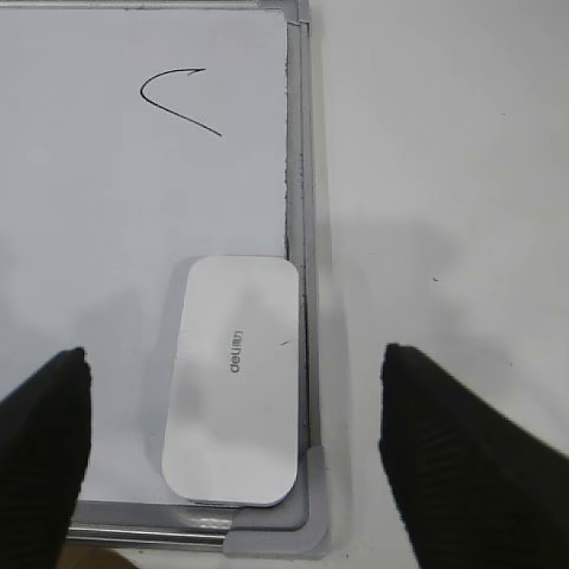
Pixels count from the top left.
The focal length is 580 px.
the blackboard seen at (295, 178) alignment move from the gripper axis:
4.9 cm right, 4.0 cm down
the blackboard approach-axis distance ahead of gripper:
28.7 cm
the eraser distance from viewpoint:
27.9 cm
